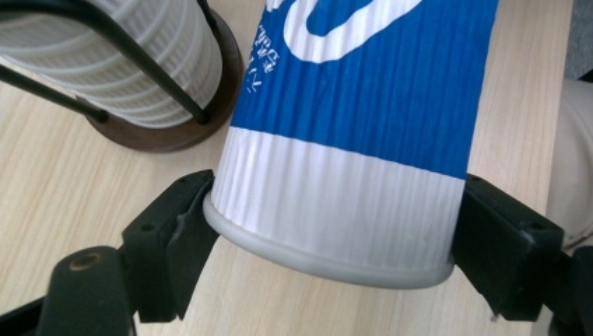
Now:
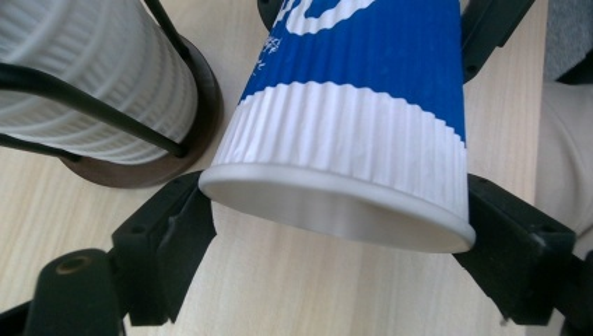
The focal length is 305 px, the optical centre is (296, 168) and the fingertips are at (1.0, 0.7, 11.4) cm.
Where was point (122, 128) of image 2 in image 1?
[156, 83]
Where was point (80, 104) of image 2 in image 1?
[124, 49]
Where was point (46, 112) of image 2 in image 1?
[90, 54]
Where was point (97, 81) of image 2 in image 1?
[138, 29]
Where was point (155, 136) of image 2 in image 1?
[183, 97]
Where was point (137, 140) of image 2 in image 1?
[165, 100]
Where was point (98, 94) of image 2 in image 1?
[138, 42]
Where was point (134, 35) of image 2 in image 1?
out of view
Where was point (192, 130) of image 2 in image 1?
[215, 98]
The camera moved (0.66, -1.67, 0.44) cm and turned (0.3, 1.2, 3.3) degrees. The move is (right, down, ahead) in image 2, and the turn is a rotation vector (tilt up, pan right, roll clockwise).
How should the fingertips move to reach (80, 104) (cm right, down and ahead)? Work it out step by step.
Same point in image 1: (124, 49)
Lens distortion: small
Without the rotation = (124, 49) rotated by (-0.3, -1.2, -3.3) degrees = (109, 60)
Parallax in y = 60 - 104 = -44 px
Pixels from centre = 60 - 168 = -108 px
Depth = (focal length * move down - pixels from centre * move ahead) / parallax = (305 * (-1.67) - (-108) * 0.44) / (-44) = (-509.35 - (-47.52)) / (-44) = -461.83 / (-44) = 10.5 cm
Right of the camera ~ -7.6 cm
Down from the camera ~ -2.2 cm
Offset = (right, down, depth) - fingertips = (-7.6, -2.2, 10.5) - (1.0, 0.7, 11.4) = (-8.6, -2.9, -0.9) cm
Would the fingertips close on that exact spot? no
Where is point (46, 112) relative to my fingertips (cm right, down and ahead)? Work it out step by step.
Same point in image 1: (90, 54)
Lens distortion: small
Without the rotation = (90, 54) rotated by (-0.3, -1.2, -3.3) degrees = (75, 67)
Parallax in y = 67 - 112 = -45 px
Pixels from centre = 67 - 168 = -101 px
Depth = (focal length * move down - pixels from centre * move ahead) / parallax = (305 * (-1.67) - (-101) * 0.44) / (-45) = (-509.35 - (-44.44)) / (-45) = -464.91 / (-45) = 10.3 cm
Right of the camera ~ -8.6 cm
Down from the camera ~ -1.9 cm
Offset = (right, down, depth) - fingertips = (-8.6, -1.9, 10.3) - (1.0, 0.7, 11.4) = (-9.6, -2.6, -1.1) cm
Would the fingertips close on that exact spot? no
